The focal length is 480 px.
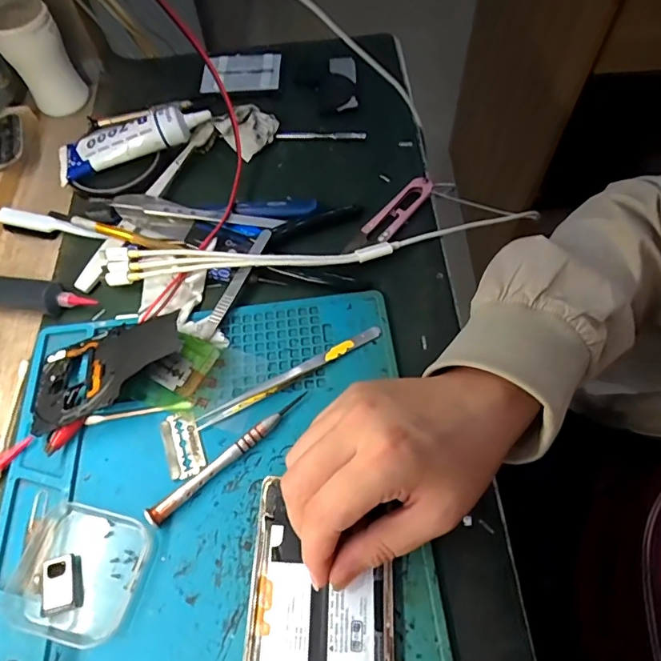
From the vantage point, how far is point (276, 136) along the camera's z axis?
435mm

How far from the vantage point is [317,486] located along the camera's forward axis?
0.756 ft

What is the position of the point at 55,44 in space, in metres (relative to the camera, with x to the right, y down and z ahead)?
(-0.248, -0.258, 0.432)

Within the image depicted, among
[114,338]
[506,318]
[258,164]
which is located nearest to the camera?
[506,318]

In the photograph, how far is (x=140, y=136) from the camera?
15.74 inches

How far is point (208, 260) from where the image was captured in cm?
34.8

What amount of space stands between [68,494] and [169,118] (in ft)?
0.980

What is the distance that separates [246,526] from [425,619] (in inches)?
4.27

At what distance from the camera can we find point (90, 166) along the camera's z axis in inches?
15.84

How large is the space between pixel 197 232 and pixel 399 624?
30.3 cm

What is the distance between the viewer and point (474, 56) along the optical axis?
2.442 feet

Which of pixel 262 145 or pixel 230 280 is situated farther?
pixel 262 145

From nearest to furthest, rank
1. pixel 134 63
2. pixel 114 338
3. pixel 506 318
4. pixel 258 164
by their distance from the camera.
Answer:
1. pixel 506 318
2. pixel 114 338
3. pixel 258 164
4. pixel 134 63

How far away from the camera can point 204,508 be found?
0.283 meters

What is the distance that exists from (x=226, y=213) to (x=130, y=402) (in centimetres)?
16.2

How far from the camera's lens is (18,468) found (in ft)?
0.977

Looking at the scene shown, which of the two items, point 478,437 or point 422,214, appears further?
point 422,214

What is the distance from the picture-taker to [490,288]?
31.5 cm

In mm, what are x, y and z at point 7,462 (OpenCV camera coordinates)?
(-199, 81, 296)

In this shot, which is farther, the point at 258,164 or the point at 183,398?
the point at 258,164

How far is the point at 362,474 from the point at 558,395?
11.4cm

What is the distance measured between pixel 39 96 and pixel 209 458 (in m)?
0.398

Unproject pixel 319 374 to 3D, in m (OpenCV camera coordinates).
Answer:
(-0.007, 0.029, 0.321)
